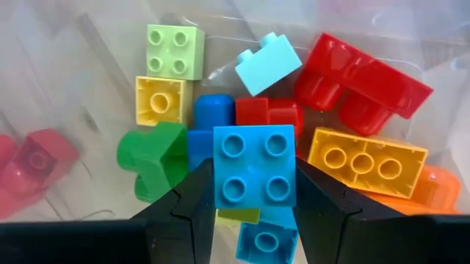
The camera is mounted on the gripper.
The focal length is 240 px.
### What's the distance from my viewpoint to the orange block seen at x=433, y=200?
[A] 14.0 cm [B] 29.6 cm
[A] 14.0 cm

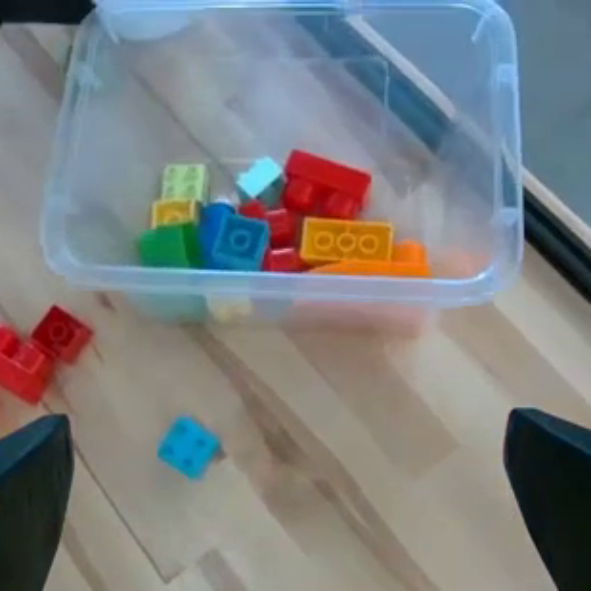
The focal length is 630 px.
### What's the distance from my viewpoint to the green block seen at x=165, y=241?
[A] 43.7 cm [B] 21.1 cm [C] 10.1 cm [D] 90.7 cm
[A] 43.7 cm

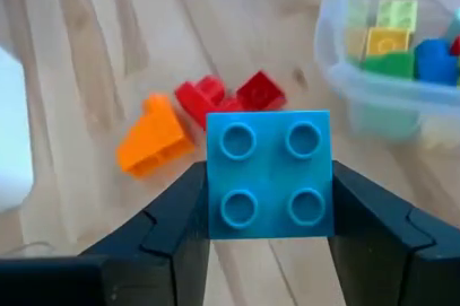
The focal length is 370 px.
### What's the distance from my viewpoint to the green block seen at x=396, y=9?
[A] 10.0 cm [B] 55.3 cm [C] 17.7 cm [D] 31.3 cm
[D] 31.3 cm

